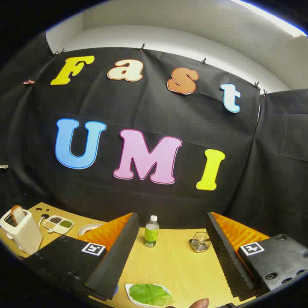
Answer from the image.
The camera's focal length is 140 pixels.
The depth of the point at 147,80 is 0.741m.
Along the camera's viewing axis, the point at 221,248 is 0.070m out.
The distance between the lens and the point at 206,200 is 0.795m.
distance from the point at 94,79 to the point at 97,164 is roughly 0.600m
